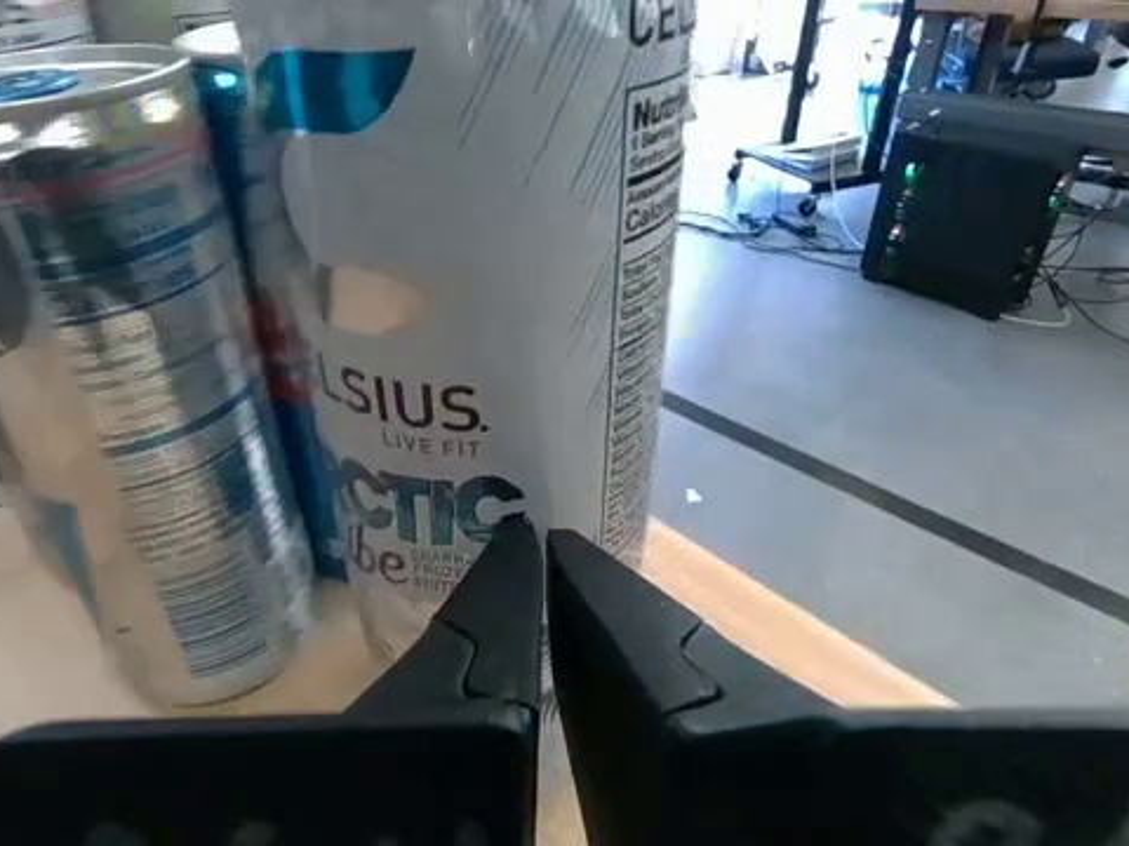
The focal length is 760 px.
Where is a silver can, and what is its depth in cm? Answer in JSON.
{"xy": [41, 177], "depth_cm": 11.1}
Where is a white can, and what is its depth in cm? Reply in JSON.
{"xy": [476, 116], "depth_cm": 9.0}
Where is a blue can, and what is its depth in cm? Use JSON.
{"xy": [203, 43], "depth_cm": 14.3}
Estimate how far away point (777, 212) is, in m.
3.085
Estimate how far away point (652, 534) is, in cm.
22.2
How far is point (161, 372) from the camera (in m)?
0.136
